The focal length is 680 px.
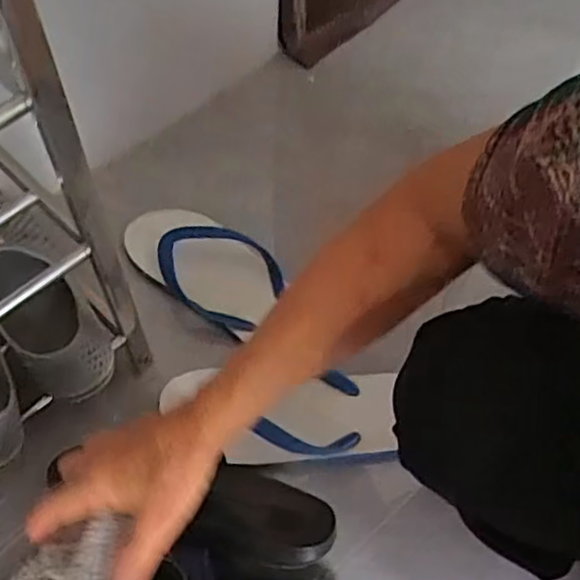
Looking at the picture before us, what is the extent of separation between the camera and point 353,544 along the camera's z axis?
0.602 meters

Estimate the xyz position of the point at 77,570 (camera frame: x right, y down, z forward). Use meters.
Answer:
(-0.129, 0.170, 0.395)

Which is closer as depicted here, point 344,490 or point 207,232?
point 344,490

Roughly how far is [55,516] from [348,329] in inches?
8.67

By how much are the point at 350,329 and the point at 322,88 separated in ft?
1.781

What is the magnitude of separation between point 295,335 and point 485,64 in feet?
2.190

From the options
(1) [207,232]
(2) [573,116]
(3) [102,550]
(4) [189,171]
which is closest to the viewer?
(2) [573,116]

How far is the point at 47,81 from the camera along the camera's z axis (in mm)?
366

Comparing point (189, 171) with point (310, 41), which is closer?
point (189, 171)

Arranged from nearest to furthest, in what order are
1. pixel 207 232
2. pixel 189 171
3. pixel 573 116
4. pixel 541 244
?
1. pixel 573 116
2. pixel 541 244
3. pixel 207 232
4. pixel 189 171

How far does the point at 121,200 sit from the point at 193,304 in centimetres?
18.0

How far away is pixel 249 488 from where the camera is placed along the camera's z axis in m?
0.566

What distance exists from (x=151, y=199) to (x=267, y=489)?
38.0 centimetres

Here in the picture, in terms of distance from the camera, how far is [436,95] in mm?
898

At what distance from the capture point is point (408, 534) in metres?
0.608

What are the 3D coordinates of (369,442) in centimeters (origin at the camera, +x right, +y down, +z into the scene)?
(7.2, 14.0, 62.0)

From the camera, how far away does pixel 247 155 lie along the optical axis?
79.8cm

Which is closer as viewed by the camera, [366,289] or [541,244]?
[541,244]

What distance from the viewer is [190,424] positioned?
1.262 feet

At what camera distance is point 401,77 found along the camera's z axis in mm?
899

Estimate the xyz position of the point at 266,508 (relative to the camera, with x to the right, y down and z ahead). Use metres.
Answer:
(-0.020, 0.183, 0.557)

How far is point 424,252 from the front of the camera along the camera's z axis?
0.366m
